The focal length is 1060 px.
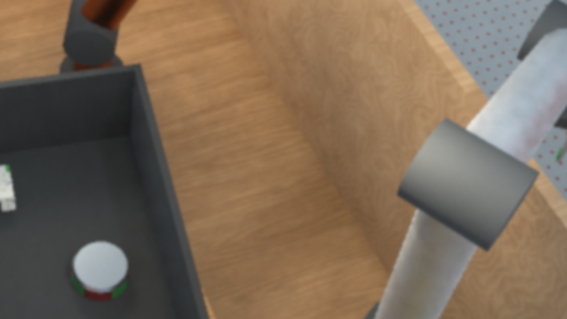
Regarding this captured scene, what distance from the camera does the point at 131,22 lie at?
1.864 m

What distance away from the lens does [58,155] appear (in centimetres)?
167.1

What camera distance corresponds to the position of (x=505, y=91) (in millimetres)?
1095

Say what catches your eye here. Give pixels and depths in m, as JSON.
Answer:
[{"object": "can", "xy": [101, 271], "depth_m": 1.525}]

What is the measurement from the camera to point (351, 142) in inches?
63.73

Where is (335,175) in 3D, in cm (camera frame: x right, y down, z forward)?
(8.0, 2.5, 170.8)

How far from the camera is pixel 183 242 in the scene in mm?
1422

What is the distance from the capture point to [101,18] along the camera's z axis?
1.599m

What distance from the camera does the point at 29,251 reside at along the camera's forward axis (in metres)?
1.563

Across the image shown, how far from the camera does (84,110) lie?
5.335 feet

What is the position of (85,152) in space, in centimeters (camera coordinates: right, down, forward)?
(-31.7, -1.0, 168.3)
